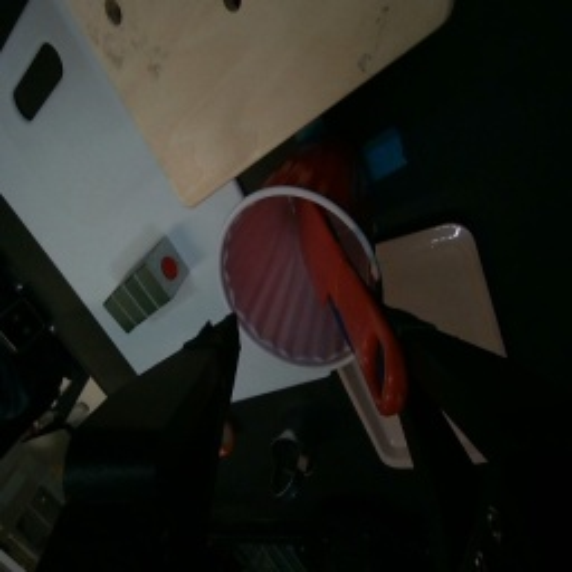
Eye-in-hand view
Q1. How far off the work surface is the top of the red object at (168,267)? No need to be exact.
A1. Around 25 millimetres

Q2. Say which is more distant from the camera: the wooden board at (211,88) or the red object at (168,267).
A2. The red object

